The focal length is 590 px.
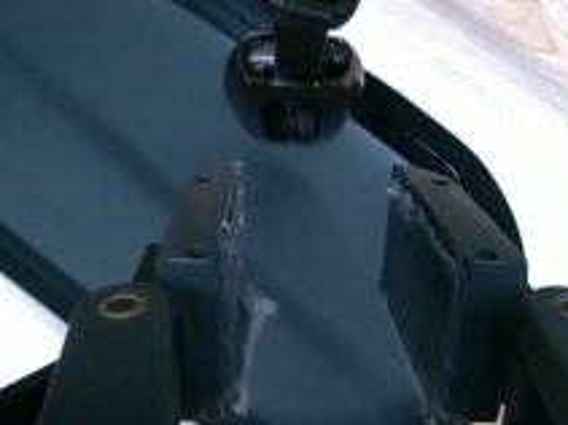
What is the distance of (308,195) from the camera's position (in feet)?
0.87

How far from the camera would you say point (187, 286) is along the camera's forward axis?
0.07 metres

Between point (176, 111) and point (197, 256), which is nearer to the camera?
point (197, 256)

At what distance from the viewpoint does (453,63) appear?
0.916 feet

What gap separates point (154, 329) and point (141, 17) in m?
0.24

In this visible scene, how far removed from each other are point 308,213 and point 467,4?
13.0 centimetres

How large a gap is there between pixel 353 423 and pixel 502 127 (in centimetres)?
15.1

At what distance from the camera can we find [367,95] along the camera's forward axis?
0.26 m

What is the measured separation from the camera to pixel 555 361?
2.49 inches

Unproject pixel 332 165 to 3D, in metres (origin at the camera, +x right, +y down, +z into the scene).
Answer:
(0.022, -0.022, 0.268)

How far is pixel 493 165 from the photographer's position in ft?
0.90

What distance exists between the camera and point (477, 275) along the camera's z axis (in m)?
0.07

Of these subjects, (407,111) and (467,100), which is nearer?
(407,111)

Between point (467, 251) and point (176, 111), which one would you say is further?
point (176, 111)

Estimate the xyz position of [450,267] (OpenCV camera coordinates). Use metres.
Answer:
(0.022, 0.007, 0.078)

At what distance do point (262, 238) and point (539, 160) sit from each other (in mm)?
134

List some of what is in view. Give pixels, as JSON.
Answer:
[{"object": "small dark fob", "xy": [292, 84]}]

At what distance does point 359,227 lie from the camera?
0.869ft
